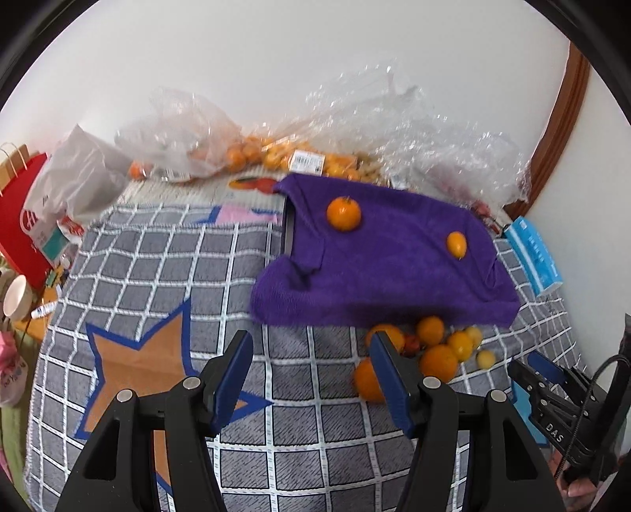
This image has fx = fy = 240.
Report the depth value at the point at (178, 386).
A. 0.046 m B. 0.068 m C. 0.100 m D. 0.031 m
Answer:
B. 0.068 m
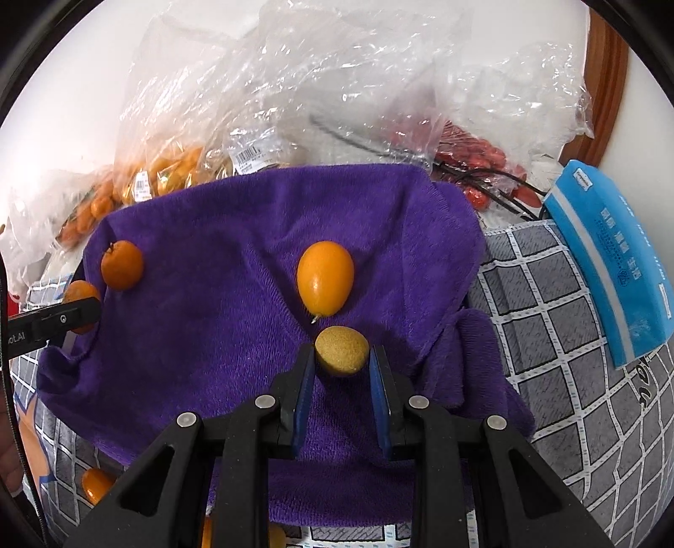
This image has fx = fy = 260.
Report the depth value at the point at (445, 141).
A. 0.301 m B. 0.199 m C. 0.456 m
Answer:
B. 0.199 m
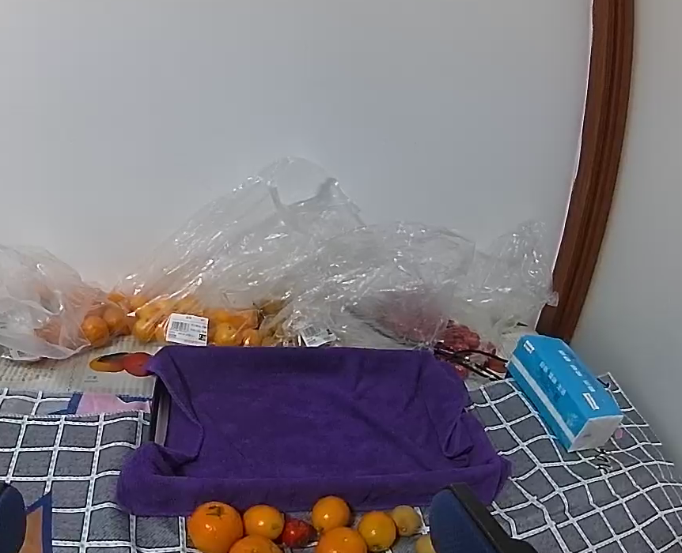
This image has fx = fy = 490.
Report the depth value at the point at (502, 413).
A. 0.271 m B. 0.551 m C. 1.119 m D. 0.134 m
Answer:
B. 0.551 m
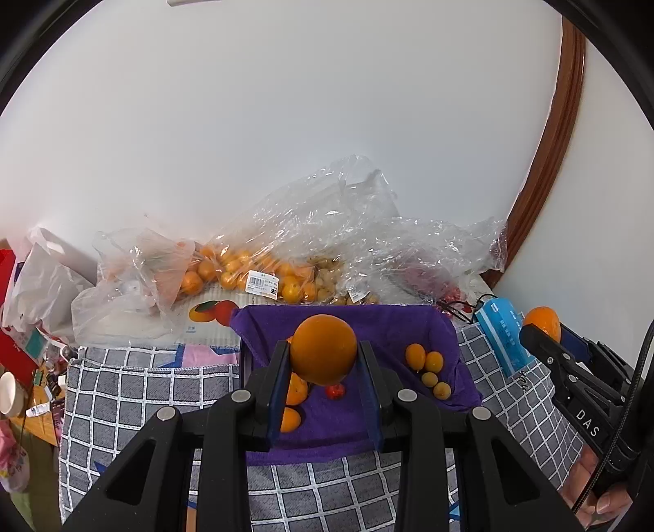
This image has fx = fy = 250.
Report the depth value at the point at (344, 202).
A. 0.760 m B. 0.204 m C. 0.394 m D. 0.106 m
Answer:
C. 0.394 m
